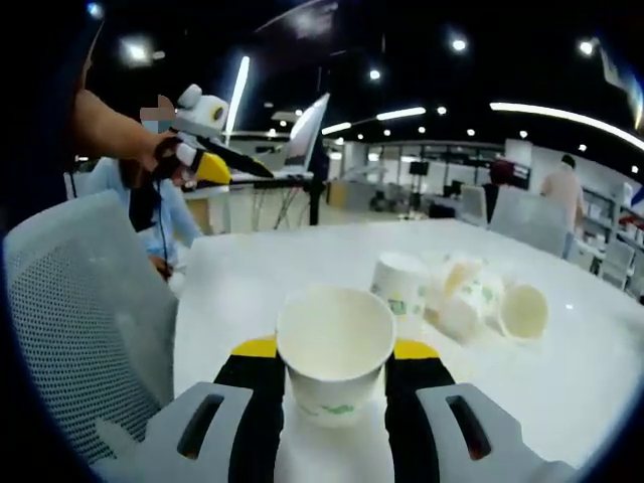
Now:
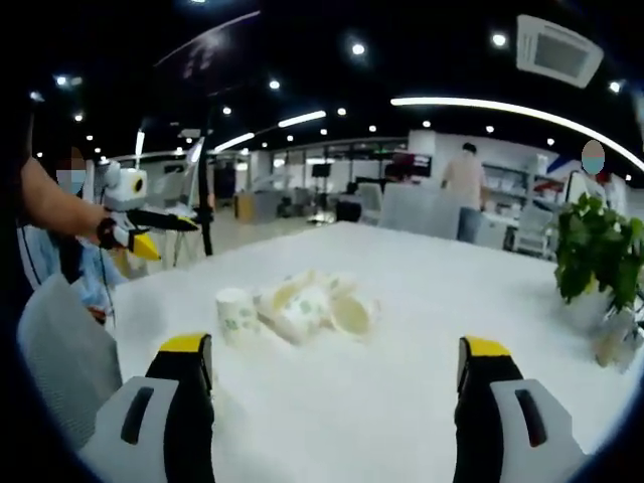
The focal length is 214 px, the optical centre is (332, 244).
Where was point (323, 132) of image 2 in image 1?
[421, 130]
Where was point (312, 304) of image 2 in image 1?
[493, 291]
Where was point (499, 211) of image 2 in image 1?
[586, 239]
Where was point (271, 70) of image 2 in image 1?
[371, 59]
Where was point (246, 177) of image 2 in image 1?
[339, 166]
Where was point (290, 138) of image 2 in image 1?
[387, 132]
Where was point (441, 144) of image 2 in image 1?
[537, 157]
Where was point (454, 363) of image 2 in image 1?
out of view
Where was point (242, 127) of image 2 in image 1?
[339, 116]
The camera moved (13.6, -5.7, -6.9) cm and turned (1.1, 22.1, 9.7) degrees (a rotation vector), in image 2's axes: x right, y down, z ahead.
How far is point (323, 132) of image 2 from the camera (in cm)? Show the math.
In image 1: (421, 130)
Lens distortion: too large to triangulate
Estimated depth ≈ 538.1 cm
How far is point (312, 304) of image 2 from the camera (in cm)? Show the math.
In image 1: (493, 291)
Lens distortion: too large to triangulate
Estimated depth ≈ 31.5 cm
